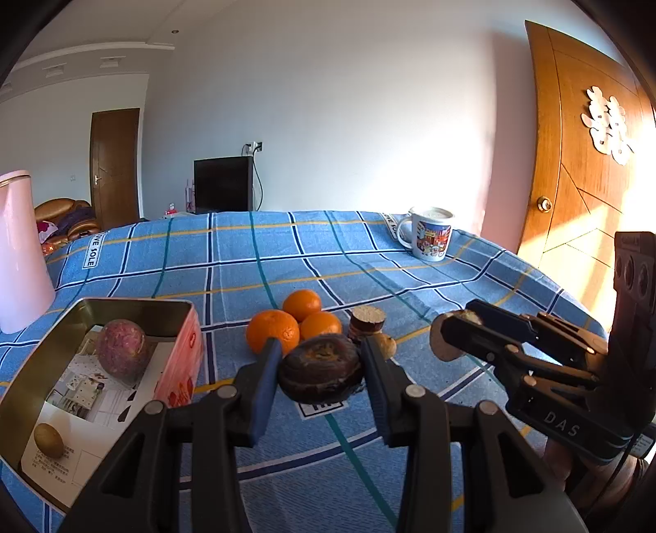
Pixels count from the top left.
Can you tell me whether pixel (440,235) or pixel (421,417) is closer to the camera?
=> pixel (421,417)
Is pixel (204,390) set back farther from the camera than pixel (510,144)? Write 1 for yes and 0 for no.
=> 0
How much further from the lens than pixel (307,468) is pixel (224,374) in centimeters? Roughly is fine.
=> 6 centimetres
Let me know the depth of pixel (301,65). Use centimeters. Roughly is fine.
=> 116 centimetres
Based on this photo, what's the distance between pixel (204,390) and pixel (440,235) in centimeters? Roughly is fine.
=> 46 centimetres
